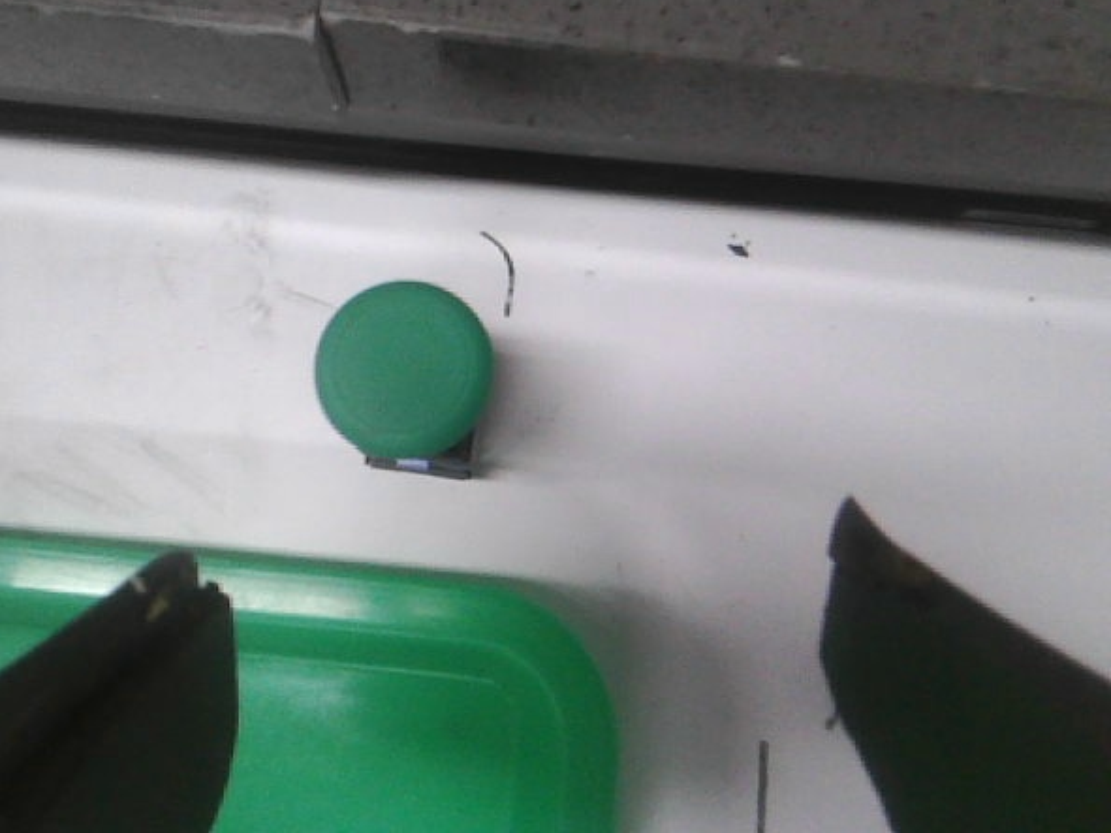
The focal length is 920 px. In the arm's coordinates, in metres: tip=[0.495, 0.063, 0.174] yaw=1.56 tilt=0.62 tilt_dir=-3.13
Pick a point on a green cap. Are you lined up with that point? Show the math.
Green cap: at (403, 352)
Where the gripper would land if lowered vertically: (536, 610)
Offset right in the picture ≈ -0.027 m
Offset up in the picture ≈ 0.054 m
Picture right, in the arm's axes = (cos(yaw), sin(yaw)) = (cos(1.56), sin(1.56)) = (0.011, 1.000)
Picture up, in the arm's axes = (-sin(yaw), cos(yaw)) = (-1.000, 0.011)
Move = offset right × picture right + offset up × picture up = -0.027 × (0.011, 1.000) + 0.054 × (-1.000, 0.011) = (-0.054, -0.026) m
New position = tip + move = (0.495, 0.063) + (-0.054, -0.026) = (0.441, 0.037) m
Distance to move = √((-0.054)² + (-0.026)²) = 0.060 m
Lined up (within 0.02 m)? 0.060 ≥ 0.02, so no
